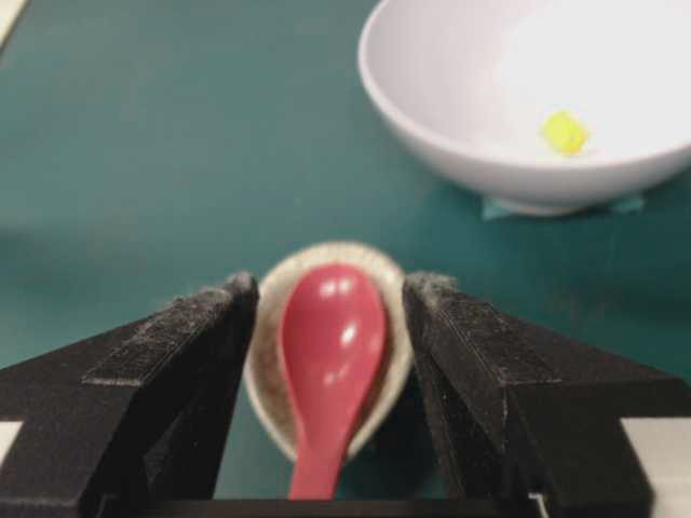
Prompt: Depth reading at the spot at <676, 284>?
Response: about 27.3 cm

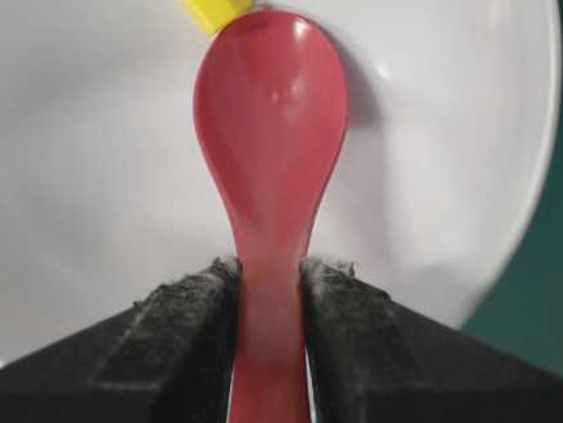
Prompt: Depth reading at the spot at <442, 259>?
Response: about 19.3 cm

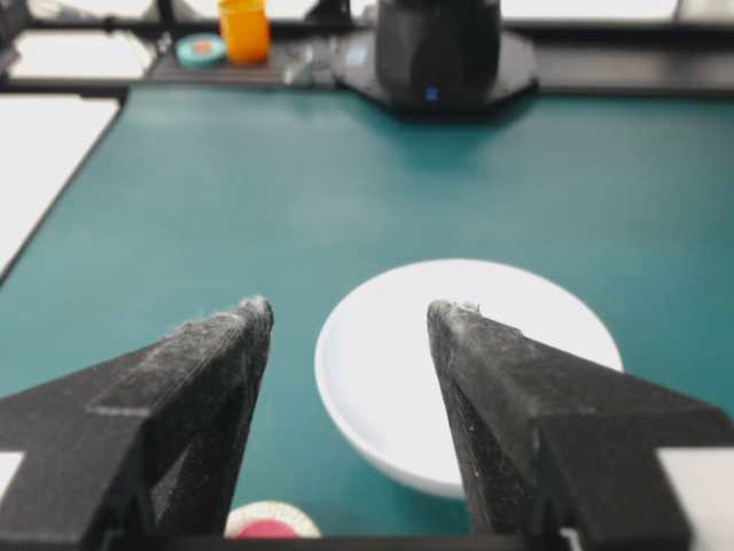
Prompt: Depth reading at the spot at <272, 451>?
Response: about 42.3 cm

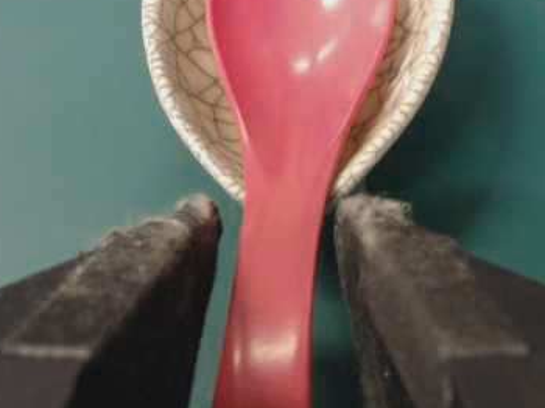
Prompt: Depth reading at the spot at <209, 341>?
Response: about 19.8 cm

